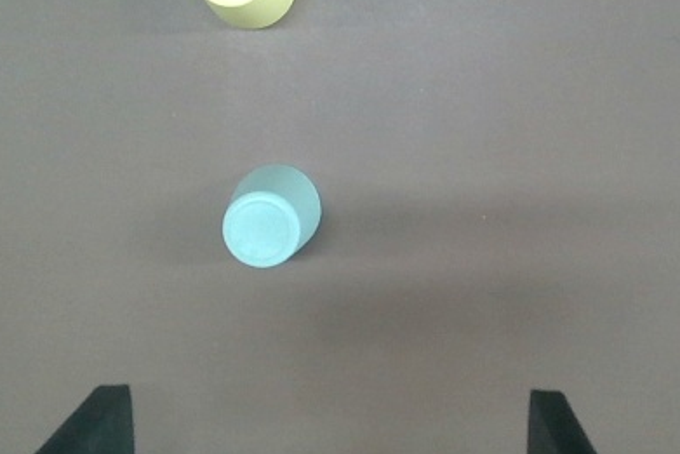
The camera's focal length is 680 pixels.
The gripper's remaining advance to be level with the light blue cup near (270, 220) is 13 inches.
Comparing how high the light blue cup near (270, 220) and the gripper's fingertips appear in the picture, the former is higher.
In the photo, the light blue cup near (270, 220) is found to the left of the gripper.
